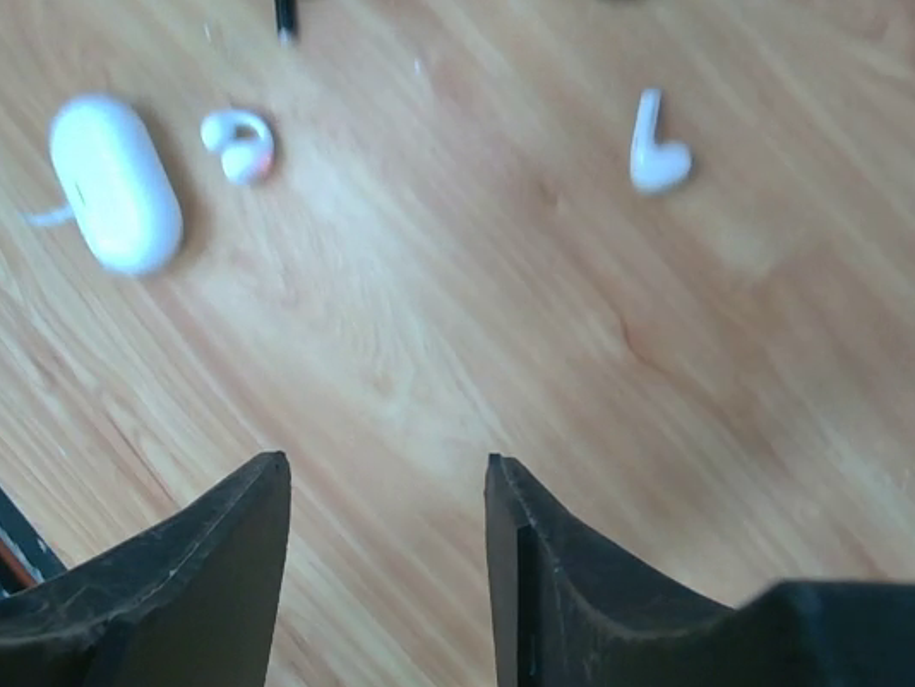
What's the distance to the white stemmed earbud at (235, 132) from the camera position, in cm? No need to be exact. 27 centimetres
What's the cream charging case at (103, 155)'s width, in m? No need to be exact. 0.04 metres
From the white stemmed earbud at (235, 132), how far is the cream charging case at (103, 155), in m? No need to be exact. 0.05 metres
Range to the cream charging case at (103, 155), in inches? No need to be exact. 10 inches
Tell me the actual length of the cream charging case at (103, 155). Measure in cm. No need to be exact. 7 centimetres
